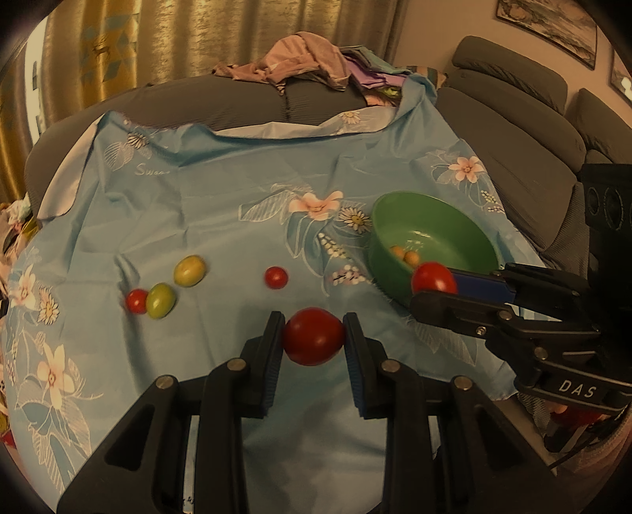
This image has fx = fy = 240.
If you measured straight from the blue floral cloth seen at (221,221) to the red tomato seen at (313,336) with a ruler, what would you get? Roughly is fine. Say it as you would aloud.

eleven inches

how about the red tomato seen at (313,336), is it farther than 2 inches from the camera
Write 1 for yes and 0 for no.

1

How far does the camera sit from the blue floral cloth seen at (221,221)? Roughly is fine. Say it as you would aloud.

thirteen inches

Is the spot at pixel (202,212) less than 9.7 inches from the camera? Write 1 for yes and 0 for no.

0

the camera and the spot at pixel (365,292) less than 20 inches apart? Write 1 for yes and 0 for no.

1

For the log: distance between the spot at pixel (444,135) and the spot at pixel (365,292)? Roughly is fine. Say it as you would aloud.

twenty-eight inches

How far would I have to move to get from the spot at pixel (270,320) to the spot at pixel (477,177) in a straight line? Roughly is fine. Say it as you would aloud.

twenty-nine inches

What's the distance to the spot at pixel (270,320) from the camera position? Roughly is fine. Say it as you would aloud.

four inches

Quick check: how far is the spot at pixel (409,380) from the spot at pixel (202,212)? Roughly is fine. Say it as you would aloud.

fourteen inches

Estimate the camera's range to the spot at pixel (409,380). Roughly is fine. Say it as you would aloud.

three inches

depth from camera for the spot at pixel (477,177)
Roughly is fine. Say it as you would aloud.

twenty-three inches

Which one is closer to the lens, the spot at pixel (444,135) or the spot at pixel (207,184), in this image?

the spot at pixel (207,184)

